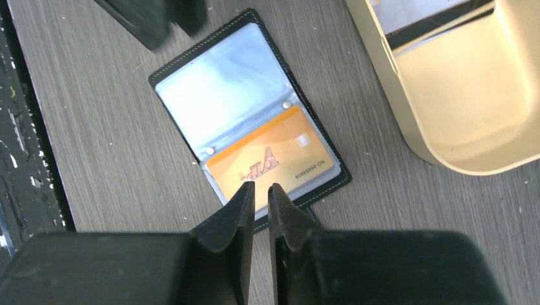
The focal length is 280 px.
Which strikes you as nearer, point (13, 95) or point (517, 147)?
point (517, 147)

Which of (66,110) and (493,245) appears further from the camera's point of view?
(66,110)

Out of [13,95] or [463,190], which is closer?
[463,190]

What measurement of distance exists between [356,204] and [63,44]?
0.932 ft

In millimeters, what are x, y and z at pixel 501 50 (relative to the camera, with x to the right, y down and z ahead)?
(165, -73, 201)

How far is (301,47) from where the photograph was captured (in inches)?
8.64

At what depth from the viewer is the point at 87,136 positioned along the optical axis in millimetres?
243

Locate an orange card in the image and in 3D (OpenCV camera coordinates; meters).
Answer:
(269,155), at (-0.001, 0.002, 0.213)

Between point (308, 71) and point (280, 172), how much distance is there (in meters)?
0.082

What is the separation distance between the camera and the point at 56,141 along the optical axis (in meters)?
0.246

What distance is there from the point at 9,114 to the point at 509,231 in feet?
1.422

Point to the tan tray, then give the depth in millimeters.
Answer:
(440,120), 209 millimeters

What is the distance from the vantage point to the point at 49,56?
24.0cm

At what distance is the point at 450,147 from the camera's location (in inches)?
8.27

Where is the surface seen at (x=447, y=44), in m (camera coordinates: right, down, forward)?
(0.129, -0.079, 0.204)

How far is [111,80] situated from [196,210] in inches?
5.23

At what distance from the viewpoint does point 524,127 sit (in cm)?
19.7

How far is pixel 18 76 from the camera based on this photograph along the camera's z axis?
24.4 cm

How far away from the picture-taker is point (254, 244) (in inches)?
9.30
